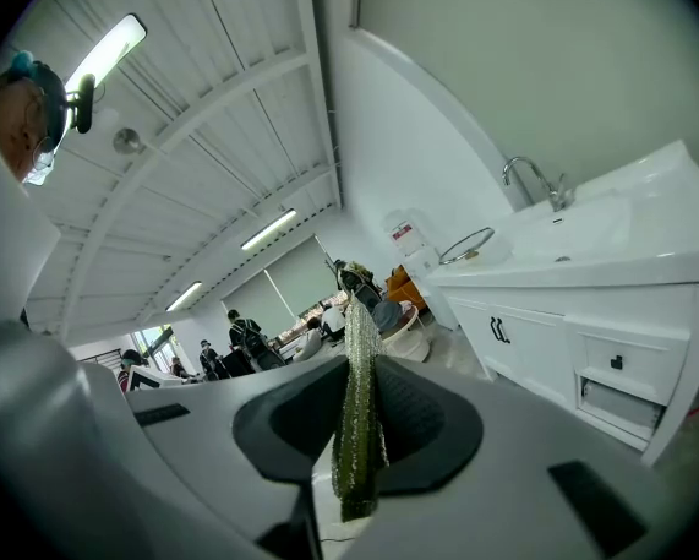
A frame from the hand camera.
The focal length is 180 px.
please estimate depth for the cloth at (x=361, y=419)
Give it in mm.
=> 83
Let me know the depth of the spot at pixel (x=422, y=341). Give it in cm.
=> 159.9
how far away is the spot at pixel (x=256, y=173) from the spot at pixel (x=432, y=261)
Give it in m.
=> 2.616
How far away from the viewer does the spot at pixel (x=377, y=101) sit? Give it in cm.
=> 101.8
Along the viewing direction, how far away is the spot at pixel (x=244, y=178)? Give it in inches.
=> 86.4
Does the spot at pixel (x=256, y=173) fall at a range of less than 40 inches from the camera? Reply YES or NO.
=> NO
